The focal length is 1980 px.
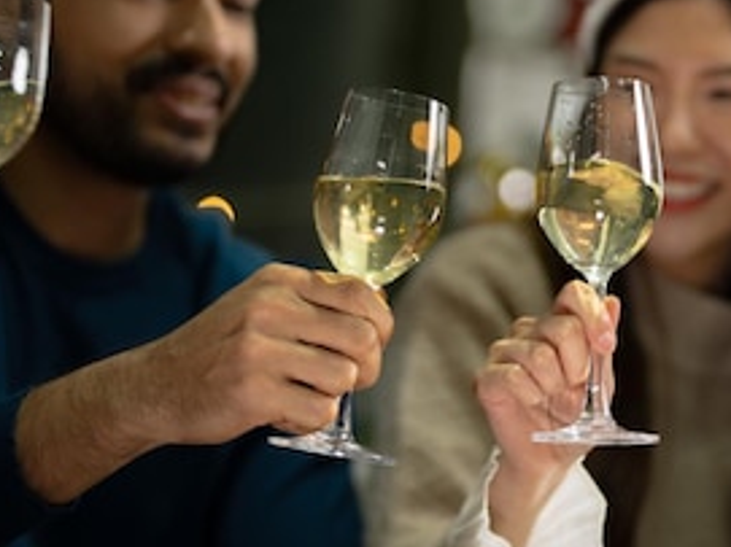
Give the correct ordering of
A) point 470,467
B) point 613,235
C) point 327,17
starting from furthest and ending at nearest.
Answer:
point 327,17
point 470,467
point 613,235

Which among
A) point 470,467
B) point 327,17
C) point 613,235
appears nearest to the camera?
point 613,235

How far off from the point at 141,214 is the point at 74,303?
0.52ft

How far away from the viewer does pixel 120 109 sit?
215 cm

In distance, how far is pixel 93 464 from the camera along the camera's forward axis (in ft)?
5.26

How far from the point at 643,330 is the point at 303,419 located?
785 millimetres

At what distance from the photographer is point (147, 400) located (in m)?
1.54

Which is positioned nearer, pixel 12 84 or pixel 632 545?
pixel 12 84

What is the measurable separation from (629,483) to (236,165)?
4.46ft

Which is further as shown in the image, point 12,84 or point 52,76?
point 52,76

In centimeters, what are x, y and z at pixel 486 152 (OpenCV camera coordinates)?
(23, -23, 382)

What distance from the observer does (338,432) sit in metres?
1.56

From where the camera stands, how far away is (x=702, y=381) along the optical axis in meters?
2.17

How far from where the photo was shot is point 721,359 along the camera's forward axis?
2184mm

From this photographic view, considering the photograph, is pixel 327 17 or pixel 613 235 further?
pixel 327 17

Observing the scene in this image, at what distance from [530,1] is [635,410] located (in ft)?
6.54

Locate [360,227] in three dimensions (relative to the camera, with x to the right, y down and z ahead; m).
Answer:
(0.00, -0.03, 1.50)

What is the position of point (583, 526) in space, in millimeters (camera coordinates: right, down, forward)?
(196, 228, 1774)

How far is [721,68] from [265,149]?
4.13 ft

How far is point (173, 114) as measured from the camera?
2.15m

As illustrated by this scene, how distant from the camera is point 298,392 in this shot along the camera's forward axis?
4.81ft

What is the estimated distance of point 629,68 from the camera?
2.19 meters

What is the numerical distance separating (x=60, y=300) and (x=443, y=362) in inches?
15.8
